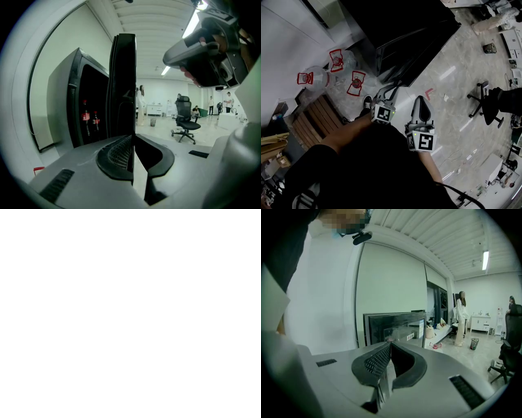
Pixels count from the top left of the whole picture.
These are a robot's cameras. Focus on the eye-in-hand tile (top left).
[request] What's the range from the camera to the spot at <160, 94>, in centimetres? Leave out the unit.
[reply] 407.4
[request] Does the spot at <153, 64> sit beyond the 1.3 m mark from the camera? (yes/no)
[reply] Yes
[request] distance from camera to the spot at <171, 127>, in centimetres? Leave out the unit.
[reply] 206.9
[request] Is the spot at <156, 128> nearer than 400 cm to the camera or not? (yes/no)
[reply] Yes
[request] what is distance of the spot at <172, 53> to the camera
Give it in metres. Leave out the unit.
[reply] 0.072
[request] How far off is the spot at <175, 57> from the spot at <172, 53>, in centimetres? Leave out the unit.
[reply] 1.0
